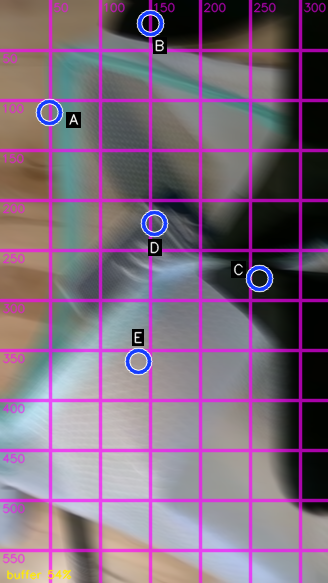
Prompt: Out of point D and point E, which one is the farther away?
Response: point D

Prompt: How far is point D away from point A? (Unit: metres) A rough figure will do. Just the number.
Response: 0.14

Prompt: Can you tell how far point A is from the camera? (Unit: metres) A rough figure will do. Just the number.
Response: 0.25

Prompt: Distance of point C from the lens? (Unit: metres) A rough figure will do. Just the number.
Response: 0.07

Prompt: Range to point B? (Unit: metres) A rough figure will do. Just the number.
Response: 0.22

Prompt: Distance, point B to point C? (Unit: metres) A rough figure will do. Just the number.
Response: 0.25

